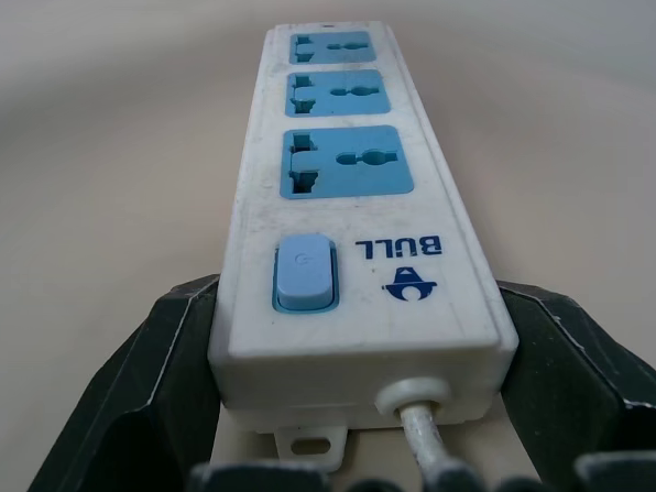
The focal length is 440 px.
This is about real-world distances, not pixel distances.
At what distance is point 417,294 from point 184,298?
4.2 centimetres

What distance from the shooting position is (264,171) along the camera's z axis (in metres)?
0.112

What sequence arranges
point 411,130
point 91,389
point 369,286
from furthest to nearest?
point 411,130 → point 369,286 → point 91,389

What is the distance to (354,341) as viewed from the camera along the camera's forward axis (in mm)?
74

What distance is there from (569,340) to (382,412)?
0.036m

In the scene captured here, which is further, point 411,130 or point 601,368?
point 411,130

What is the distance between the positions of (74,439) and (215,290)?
3.6cm

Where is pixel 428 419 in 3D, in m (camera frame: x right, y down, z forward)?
(0.018, 0.031, 0.078)

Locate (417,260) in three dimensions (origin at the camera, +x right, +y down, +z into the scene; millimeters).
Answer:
(18, 3, 86)

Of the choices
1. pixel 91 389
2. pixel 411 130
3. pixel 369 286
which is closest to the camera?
pixel 91 389

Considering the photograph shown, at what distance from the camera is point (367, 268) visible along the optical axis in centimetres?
8.5

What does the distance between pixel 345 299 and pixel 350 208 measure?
0.027 metres

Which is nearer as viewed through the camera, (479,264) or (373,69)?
(479,264)

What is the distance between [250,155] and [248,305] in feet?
0.176

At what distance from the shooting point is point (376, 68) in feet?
0.512

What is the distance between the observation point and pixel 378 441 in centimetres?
9.8

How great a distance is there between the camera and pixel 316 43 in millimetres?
174

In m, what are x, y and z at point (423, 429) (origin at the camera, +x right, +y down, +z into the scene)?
(0.017, 0.032, 0.076)

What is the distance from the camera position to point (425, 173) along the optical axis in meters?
0.109

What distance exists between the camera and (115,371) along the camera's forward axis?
0.203 feet

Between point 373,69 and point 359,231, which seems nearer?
point 359,231

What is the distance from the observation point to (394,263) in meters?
0.086
